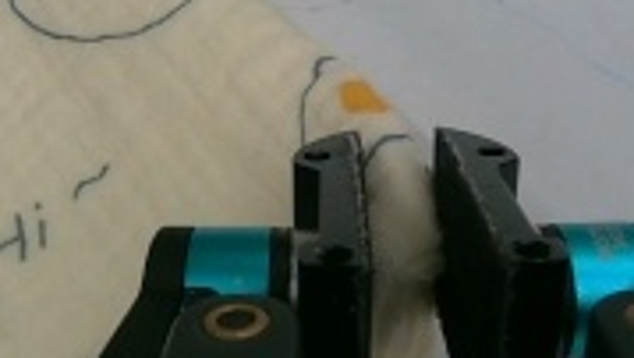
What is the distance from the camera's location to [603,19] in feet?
0.49

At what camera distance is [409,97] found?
15.1 centimetres

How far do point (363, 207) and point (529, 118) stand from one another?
0.228 ft

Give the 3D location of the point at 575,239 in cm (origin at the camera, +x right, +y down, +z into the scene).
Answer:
(2.7, 0.6, 8.1)

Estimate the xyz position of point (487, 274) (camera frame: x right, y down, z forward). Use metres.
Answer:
(0.018, 0.010, 0.080)

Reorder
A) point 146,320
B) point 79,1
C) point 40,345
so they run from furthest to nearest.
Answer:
point 79,1
point 40,345
point 146,320

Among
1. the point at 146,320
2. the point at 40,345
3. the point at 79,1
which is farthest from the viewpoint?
the point at 79,1

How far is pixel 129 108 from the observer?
133 millimetres

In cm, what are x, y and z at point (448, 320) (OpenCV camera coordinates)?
(1.6, 1.7, 9.4)

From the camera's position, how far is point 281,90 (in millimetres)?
120

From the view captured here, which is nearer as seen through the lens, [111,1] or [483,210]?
[483,210]

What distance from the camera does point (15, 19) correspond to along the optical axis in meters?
0.16

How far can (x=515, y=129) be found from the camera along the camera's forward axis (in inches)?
5.65

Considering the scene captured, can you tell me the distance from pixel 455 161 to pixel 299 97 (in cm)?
3.2

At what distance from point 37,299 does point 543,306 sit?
3.42 inches

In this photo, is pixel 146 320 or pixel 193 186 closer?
pixel 146 320

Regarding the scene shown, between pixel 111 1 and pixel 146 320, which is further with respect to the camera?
pixel 111 1

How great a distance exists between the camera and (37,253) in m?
0.13

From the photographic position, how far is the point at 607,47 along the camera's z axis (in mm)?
148

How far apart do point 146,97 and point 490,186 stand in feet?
0.22

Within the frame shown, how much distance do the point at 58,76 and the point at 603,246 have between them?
0.10 m

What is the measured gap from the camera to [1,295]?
13.1cm

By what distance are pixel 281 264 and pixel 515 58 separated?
0.09 meters
